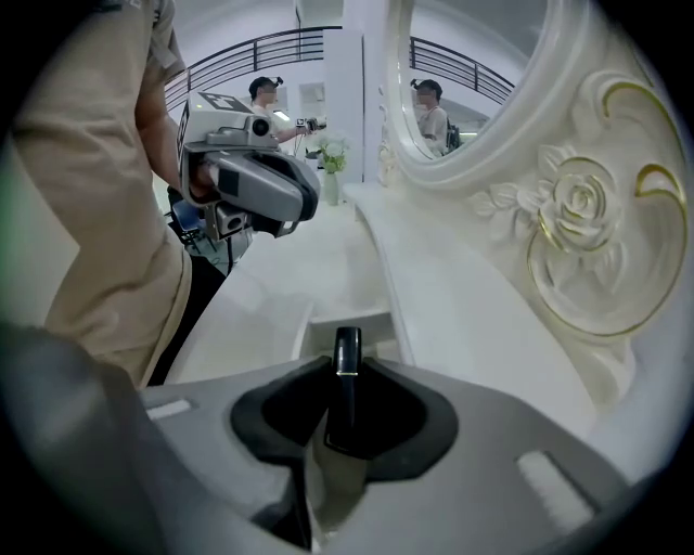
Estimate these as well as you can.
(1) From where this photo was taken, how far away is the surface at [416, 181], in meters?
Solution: Maybe 0.280 m.
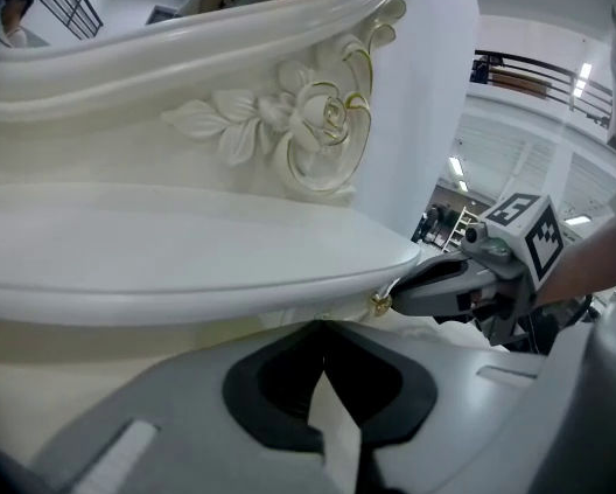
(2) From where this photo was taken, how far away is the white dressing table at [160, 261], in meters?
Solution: Maybe 0.059 m.
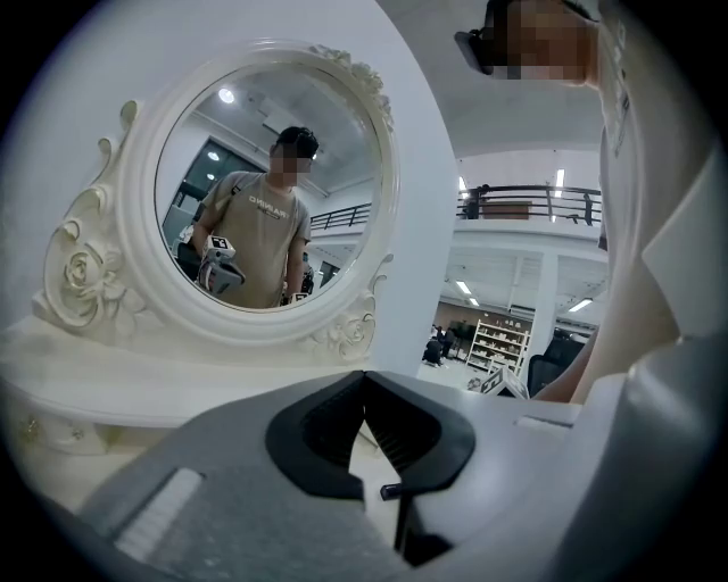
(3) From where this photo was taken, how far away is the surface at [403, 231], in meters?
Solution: Maybe 0.526 m.
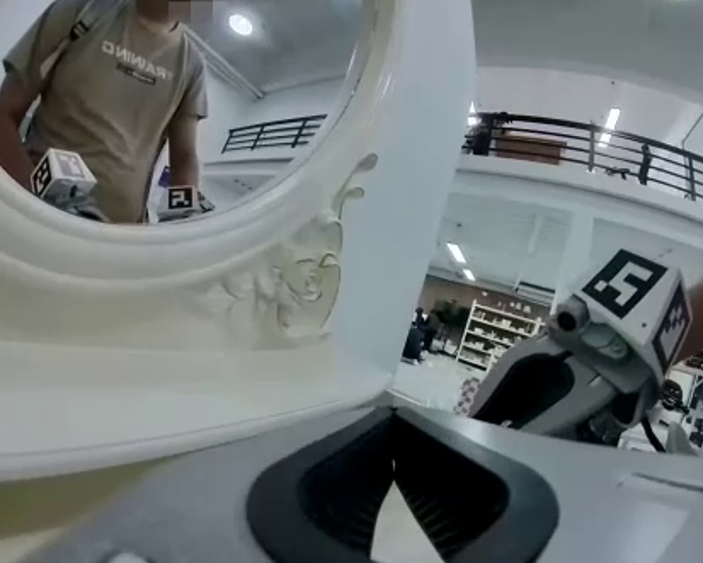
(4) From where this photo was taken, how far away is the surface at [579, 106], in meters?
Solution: Maybe 2.609 m.
